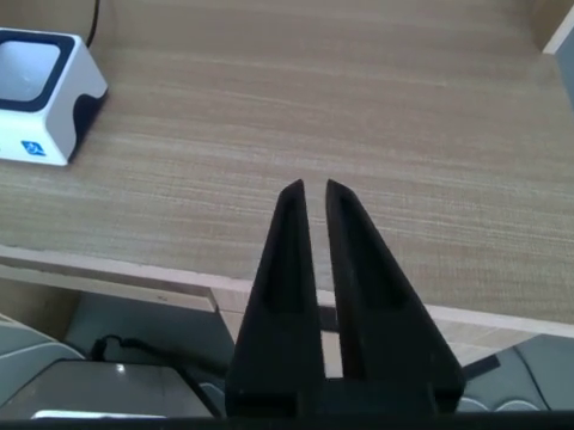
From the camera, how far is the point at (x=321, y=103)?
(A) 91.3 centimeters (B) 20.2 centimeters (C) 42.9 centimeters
(C)
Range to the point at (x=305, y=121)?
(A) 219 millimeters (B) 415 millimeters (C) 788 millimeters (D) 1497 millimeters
(B)
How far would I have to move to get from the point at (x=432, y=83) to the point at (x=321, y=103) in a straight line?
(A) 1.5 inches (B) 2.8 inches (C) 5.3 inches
(C)
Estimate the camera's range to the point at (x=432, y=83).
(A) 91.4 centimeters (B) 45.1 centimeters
(B)
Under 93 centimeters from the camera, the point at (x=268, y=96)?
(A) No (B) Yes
(B)
